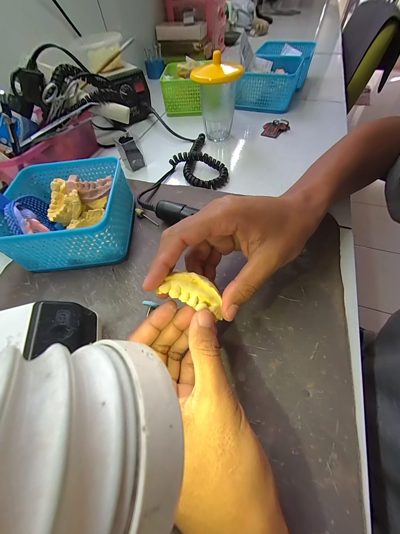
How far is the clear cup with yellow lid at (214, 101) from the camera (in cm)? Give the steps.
Edge pixels: (226, 63), (209, 140)
Actual size ≈ 14.2 cm
Size in pixels = sqrt((226 - 209)^2 + (140 - 63)^2) = 79 px
Focal length ≈ 200 px
Distance from the camera = focal length * actual size / size in pixels = 200 * 14.2 / 79 = 35.9 cm
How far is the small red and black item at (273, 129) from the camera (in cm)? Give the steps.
Edge pixels: (260, 135), (289, 123)
Actual size ≈ 6.1 cm
Size in pixels = sqrt((289 - 260)^2 + (135 - 123)^2) = 31 px
Distance from the camera = focal length * actual size / size in pixels = 200 * 6.1 / 31 = 39.4 cm
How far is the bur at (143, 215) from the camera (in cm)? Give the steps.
Edge pixels: (136, 207), (158, 227)
Actual size ≈ 4.1 cm
Size in pixels = sqrt((158 - 136)^2 + (227 - 207)^2) = 30 px
Distance from the camera = focal length * actual size / size in pixels = 200 * 4.1 / 30 = 27.3 cm
